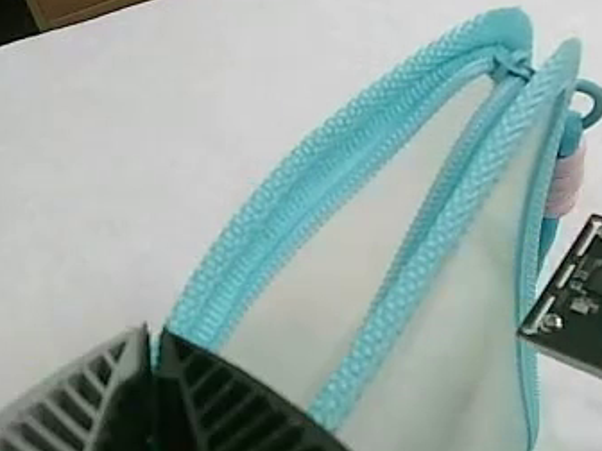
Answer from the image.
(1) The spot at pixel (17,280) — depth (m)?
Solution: 0.482 m
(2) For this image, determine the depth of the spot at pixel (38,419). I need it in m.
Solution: 0.107 m
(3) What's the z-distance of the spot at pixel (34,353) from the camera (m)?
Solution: 0.449 m
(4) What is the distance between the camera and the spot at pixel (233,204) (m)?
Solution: 0.496 m
